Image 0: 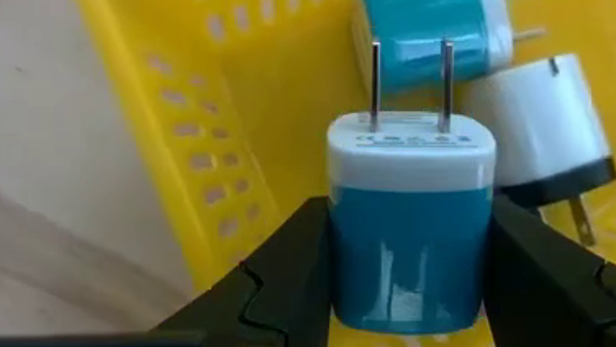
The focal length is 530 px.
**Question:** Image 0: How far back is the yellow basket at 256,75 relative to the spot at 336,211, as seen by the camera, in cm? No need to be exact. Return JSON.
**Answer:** {"answer_cm": 6}

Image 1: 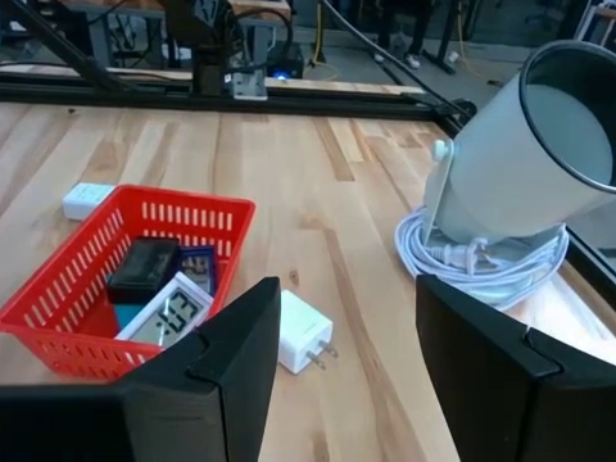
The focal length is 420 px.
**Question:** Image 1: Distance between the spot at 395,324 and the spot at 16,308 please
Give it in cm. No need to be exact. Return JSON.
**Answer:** {"answer_cm": 25}

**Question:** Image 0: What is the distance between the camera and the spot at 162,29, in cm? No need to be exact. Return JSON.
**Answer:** {"answer_cm": 12}

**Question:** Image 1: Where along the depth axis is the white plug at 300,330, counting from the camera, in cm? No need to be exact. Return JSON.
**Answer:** {"answer_cm": 28}

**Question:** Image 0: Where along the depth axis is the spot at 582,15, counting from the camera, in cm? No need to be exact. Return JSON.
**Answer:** {"answer_cm": 16}

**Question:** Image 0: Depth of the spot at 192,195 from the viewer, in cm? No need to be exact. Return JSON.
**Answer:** {"answer_cm": 10}

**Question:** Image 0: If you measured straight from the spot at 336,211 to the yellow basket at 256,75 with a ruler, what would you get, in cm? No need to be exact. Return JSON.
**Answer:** {"answer_cm": 7}

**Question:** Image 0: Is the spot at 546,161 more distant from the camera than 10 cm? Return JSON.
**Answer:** {"answer": true}

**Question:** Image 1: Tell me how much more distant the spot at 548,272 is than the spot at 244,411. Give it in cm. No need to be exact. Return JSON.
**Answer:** {"answer_cm": 27}

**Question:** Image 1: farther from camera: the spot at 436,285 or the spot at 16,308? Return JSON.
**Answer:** {"answer": "spot at 16,308"}

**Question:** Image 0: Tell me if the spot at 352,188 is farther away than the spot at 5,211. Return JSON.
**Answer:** {"answer": false}

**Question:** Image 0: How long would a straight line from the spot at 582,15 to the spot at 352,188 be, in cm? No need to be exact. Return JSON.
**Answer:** {"answer_cm": 12}

